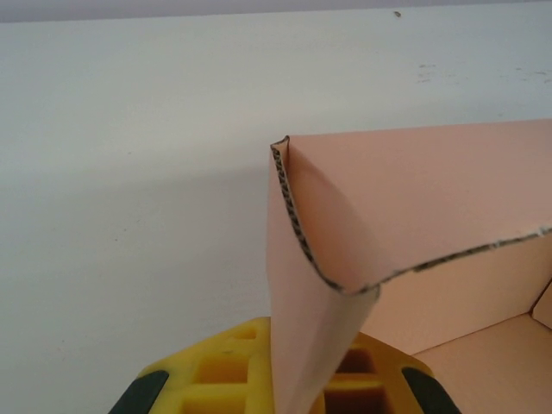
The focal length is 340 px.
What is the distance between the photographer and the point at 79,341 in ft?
0.608

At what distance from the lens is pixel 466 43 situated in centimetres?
42.2

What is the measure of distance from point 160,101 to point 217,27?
5.48 inches

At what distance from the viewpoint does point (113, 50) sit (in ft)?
1.108

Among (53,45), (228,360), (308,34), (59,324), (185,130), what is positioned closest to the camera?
(228,360)

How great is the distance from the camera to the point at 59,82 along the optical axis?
30.3cm

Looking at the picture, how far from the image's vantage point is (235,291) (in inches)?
8.30

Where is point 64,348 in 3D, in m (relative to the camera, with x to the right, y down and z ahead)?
(-0.114, 0.077, 0.182)

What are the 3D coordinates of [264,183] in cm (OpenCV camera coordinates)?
(-0.7, -1.8, 26.3)

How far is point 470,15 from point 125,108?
1.554ft

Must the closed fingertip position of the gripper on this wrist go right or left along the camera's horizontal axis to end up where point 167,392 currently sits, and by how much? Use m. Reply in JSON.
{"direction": "left", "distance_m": 0.020}

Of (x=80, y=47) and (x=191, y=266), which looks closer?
(x=191, y=266)

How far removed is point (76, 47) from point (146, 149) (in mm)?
160

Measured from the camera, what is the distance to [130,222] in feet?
0.760

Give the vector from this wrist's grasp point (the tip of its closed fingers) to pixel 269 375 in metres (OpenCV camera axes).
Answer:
(-0.003, -0.004, -0.031)

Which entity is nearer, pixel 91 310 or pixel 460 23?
pixel 91 310

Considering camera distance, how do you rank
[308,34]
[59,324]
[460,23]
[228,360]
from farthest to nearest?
1. [460,23]
2. [308,34]
3. [59,324]
4. [228,360]

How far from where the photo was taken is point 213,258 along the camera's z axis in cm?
22.2

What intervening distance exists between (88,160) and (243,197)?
12.4 cm

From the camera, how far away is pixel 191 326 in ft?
0.642

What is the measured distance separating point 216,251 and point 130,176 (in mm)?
92

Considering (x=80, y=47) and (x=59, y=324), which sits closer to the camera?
(x=59, y=324)

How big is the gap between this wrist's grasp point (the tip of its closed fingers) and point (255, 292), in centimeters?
12.0

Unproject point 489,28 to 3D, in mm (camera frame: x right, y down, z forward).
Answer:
(291, -239, 450)

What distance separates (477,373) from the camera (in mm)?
123

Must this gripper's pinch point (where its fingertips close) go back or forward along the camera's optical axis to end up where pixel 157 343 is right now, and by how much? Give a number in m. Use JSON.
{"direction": "forward", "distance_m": 0.096}

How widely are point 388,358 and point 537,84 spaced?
45.5cm
